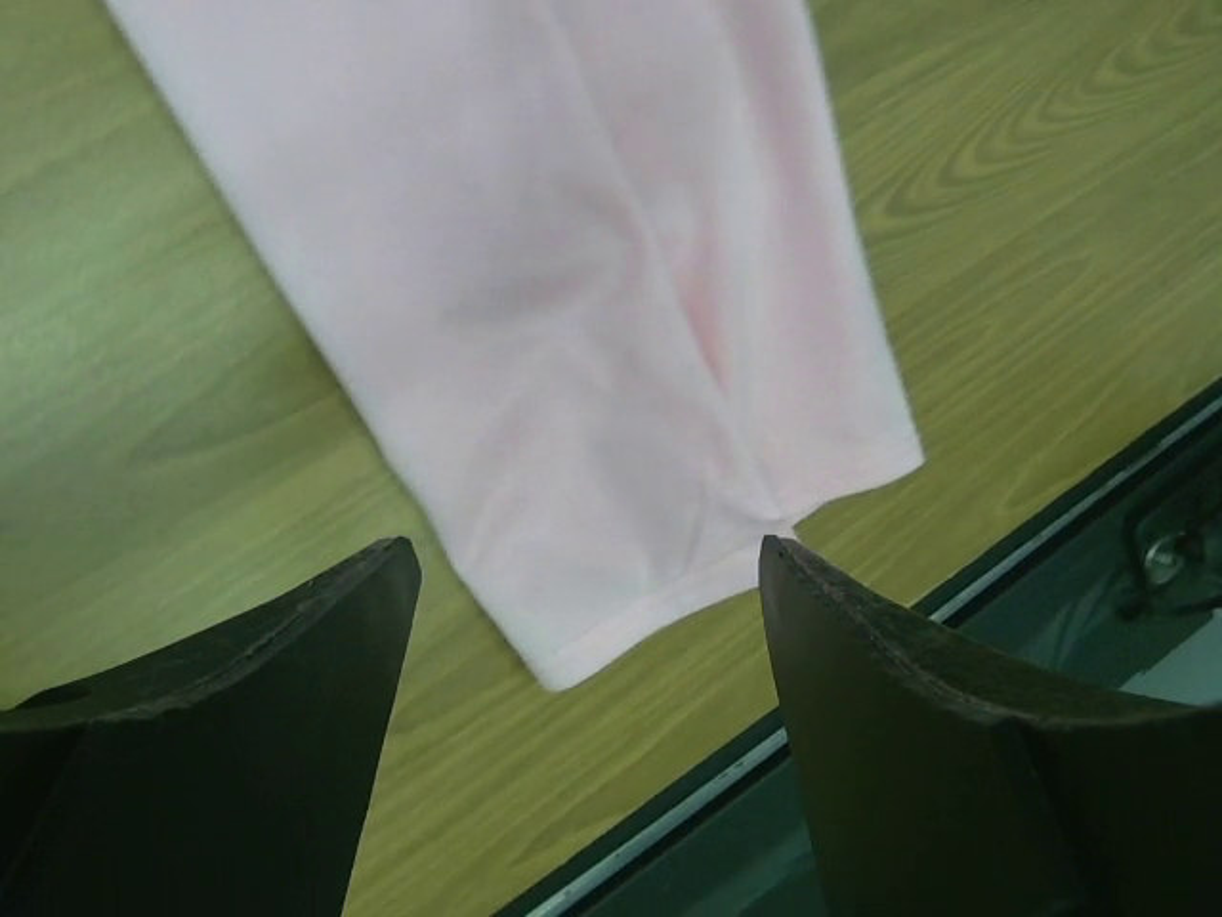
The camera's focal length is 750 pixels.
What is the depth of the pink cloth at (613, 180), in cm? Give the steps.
Physical span ~ 21.5 cm
Edge pixels: (327, 356), (816, 57)
Apparent span = sqrt((816 - 327)**2 + (356 - 57)**2) = 573 px
Depth = focal length * physical span / apparent span = 750 * 21.5 / 573 = 28.1 cm
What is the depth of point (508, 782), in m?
0.32
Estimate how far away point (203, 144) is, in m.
0.22
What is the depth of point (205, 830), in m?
0.07
